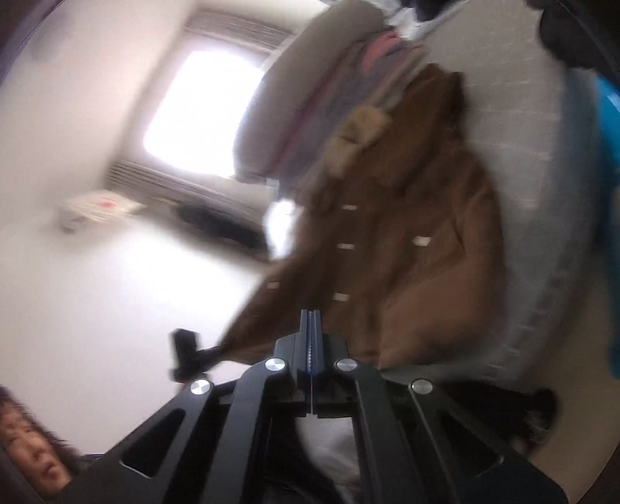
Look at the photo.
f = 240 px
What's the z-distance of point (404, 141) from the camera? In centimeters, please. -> 42.0cm
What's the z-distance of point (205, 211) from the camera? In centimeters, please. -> 258.6cm
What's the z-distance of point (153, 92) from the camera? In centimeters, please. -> 201.8cm
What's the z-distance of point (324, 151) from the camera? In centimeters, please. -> 94.0cm
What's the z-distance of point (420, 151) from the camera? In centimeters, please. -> 38.1cm
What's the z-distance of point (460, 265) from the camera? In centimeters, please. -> 23.3cm
